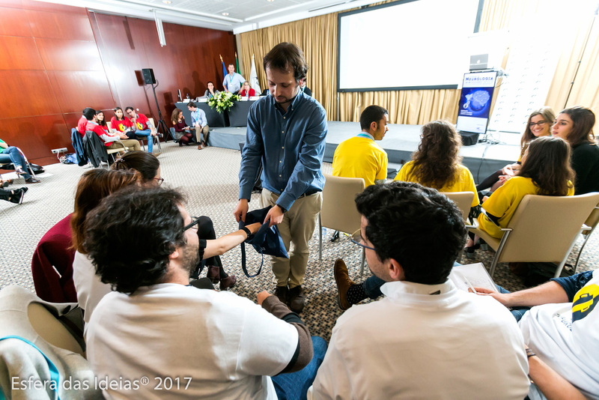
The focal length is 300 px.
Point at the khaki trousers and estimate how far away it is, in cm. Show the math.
Location: (295, 236)
Edges: (289, 287), (298, 198)
Span in pixels = √((298 - 289)² + (287 - 198)²) = 89 px
Actual span ≈ 59.7 cm
Distance = focal length × actual span / span in pixels = 300 × 59.7 / 89 = 201.2 cm
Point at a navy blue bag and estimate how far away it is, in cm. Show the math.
Location: (262, 239)
Edges: (259, 273), (260, 209)
Span in pixels = √((260 - 259)² + (273 - 209)²) = 64 px
Actual span ≈ 39.3 cm
Distance = focal length × actual span / span in pixels = 300 × 39.3 / 64 = 184.2 cm
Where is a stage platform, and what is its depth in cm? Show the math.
Location: (398, 145)
Edges: (212, 132), (517, 154)
Span in pixels = √((517 - 212)² + (154 - 132)²) = 306 px
Actual span ≈ 481.2 cm
Distance = focal length × actual span / span in pixels = 300 × 481.2 / 306 = 471.8 cm
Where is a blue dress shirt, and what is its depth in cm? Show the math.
Location: (284, 147)
Edges: (278, 203), (299, 91)
Span in pixels = √((299 - 278)² + (203 - 91)²) = 114 px
Actual span ≈ 69.1 cm
Distance = focal length × actual span / span in pixels = 300 × 69.1 / 114 = 181.8 cm
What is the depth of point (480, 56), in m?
4.37
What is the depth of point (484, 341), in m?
0.89
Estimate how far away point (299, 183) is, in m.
1.70
